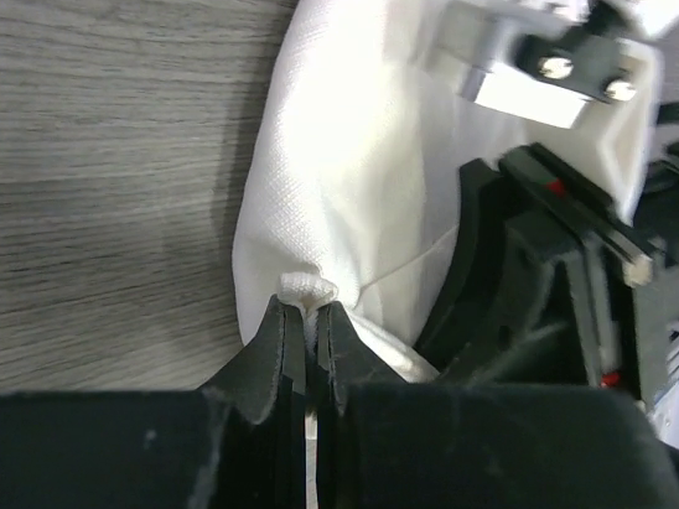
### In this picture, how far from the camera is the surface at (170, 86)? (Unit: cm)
13.2 cm

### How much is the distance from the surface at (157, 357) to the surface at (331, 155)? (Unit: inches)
3.4 in

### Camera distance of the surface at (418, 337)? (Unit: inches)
8.4 in

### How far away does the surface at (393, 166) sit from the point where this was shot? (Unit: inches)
7.6 in

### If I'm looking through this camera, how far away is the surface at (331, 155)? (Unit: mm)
168 mm

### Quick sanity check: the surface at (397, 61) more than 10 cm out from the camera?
yes

